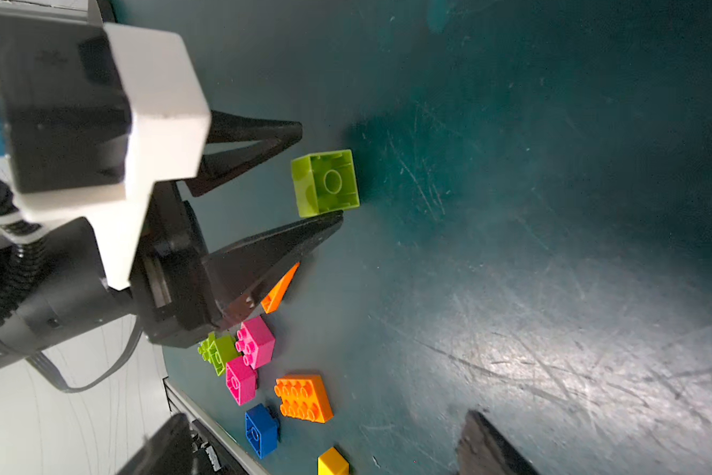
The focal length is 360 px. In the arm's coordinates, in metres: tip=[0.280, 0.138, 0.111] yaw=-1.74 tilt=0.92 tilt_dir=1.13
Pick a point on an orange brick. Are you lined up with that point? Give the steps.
Orange brick: at (299, 389)
Spot straight below the gripper: (507, 315)
Error right in the image ≈ -0.148 m
Error up in the image ≈ -0.119 m
Image right, in the arm's axes = (cos(yaw), sin(yaw)) = (cos(-1.74), sin(-1.74)) = (-0.168, -0.986)
Image up, in the arm's axes = (-sin(yaw), cos(yaw)) = (0.986, -0.168)
Move = error right * image right + error up * image up = -0.148 * (-0.168, -0.986) + (-0.119) * (0.986, -0.168) = (-0.092, 0.166) m
Goal = tip + move = (0.280, 0.138) + (-0.092, 0.166) = (0.188, 0.304) m
Distance to move = sqrt((-0.092)^2 + 0.166^2) = 0.190 m
Lined up (within 0.02 m)? 0.190 >= 0.02, so no
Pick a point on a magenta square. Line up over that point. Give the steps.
Magenta square: at (242, 376)
Spot straight below the gripper: (507, 315)
Error right in the image ≈ -0.248 m
Error up in the image ≈ -0.160 m
Image right, in the arm's axes = (cos(yaw), sin(yaw)) = (cos(-1.74), sin(-1.74)) = (-0.168, -0.986)
Image up, in the arm's axes = (-sin(yaw), cos(yaw)) = (0.986, -0.168)
Move = error right * image right + error up * image up = -0.248 * (-0.168, -0.986) + (-0.160) * (0.986, -0.168) = (-0.116, 0.271) m
Goal = tip + move = (0.280, 0.138) + (-0.116, 0.271) = (0.164, 0.409) m
Distance to move = sqrt((-0.116)^2 + 0.271^2) = 0.295 m
Lined up before the move (within 0.02 m)? 0.295 >= 0.02, so no
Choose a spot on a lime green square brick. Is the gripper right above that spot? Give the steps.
Lime green square brick: at (217, 349)
Spot straight below the gripper: (507, 315)
Error right in the image ≈ -0.296 m
Error up in the image ≈ -0.152 m
Image right, in the arm's axes = (cos(yaw), sin(yaw)) = (cos(-1.74), sin(-1.74)) = (-0.168, -0.986)
Image up, in the arm's axes = (-sin(yaw), cos(yaw)) = (0.986, -0.168)
Move = error right * image right + error up * image up = -0.296 * (-0.168, -0.986) + (-0.152) * (0.986, -0.168) = (-0.100, 0.317) m
Goal = tip + move = (0.280, 0.138) + (-0.100, 0.317) = (0.180, 0.455) m
Distance to move = sqrt((-0.100)^2 + 0.317^2) = 0.332 m
Lined up (within 0.02 m)? 0.332 >= 0.02, so no
